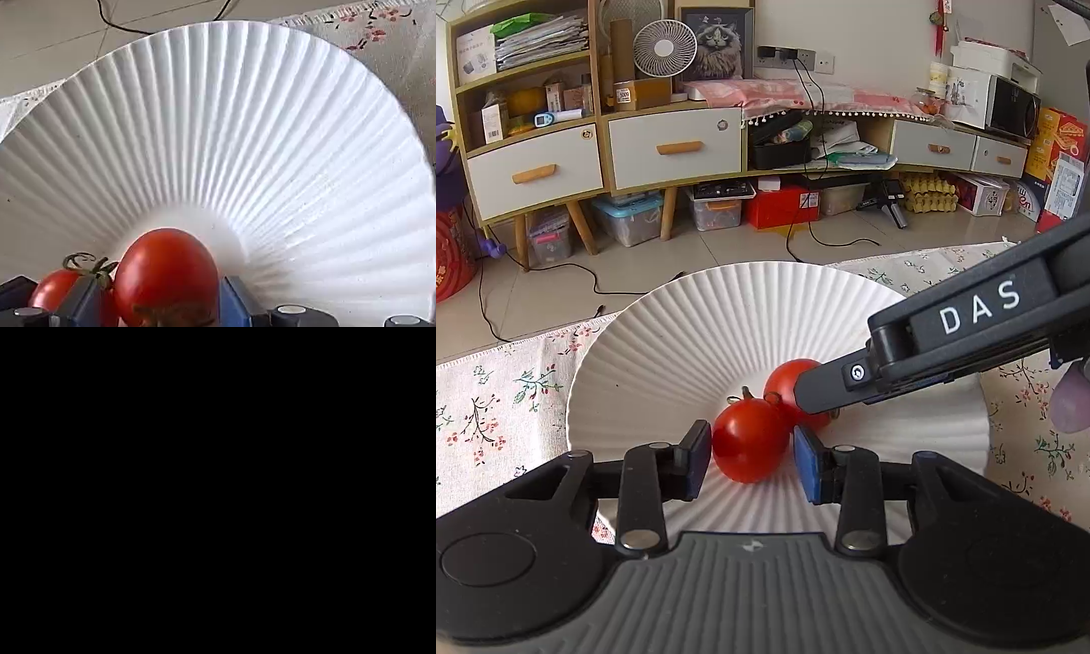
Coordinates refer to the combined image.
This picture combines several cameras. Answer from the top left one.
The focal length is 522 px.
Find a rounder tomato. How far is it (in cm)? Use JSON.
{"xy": [165, 278], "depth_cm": 15.8}
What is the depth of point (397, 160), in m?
0.143
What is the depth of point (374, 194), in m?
0.148
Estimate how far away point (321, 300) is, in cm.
15.0
